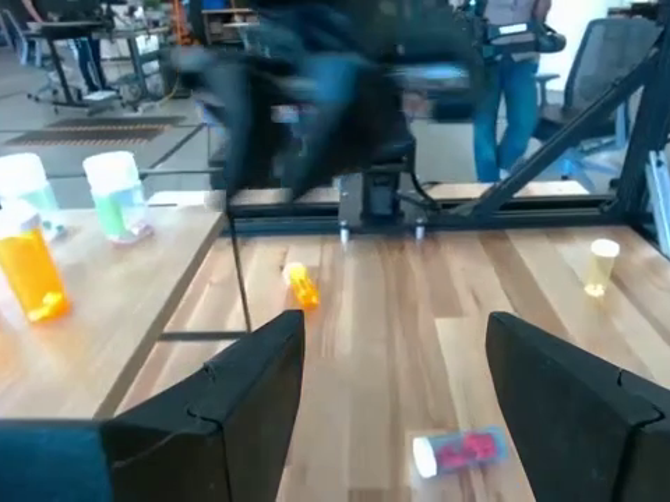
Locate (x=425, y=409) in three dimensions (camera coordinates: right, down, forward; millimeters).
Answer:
(77, 134, 377)

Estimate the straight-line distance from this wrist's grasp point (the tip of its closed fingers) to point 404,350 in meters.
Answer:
0.35

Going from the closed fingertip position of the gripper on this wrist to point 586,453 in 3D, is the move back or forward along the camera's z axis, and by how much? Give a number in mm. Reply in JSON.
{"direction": "back", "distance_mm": 42}

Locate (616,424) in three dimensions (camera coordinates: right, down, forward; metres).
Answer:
(0.039, 0.024, 0.060)

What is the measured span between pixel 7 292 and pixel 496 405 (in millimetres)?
370

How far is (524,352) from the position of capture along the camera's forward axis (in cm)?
8.5

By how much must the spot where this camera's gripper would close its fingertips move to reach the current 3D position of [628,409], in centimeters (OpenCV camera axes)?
(2.4, 0.2, -4.9)

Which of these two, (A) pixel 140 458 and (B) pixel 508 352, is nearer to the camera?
(A) pixel 140 458

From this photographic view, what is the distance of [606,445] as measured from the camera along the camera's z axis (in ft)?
0.20

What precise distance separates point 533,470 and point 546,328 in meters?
0.42

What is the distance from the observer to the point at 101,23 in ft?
16.11

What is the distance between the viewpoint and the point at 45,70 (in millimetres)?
4949

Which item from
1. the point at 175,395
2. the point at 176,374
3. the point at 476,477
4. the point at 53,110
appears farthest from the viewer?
the point at 53,110

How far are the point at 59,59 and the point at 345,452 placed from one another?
19.182 feet

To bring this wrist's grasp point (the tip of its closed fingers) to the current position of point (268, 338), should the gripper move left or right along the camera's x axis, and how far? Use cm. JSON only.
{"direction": "left", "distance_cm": 3.0}

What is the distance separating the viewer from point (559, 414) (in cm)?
7.4

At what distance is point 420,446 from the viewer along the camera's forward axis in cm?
32.2

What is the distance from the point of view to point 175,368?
1.452 feet

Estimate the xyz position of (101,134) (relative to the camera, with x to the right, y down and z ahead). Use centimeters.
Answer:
(-205.4, -102.7, 410.9)

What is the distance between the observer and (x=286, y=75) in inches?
9.20

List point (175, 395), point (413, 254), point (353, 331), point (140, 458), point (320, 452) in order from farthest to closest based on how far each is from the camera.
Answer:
point (413, 254) → point (353, 331) → point (320, 452) → point (175, 395) → point (140, 458)

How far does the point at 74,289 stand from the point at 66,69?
5738 millimetres

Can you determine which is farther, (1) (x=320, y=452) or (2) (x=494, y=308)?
(2) (x=494, y=308)

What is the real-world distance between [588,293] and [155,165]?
10.865ft

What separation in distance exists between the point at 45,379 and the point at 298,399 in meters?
0.19

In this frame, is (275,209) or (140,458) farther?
(275,209)

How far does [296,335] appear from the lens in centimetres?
9.2
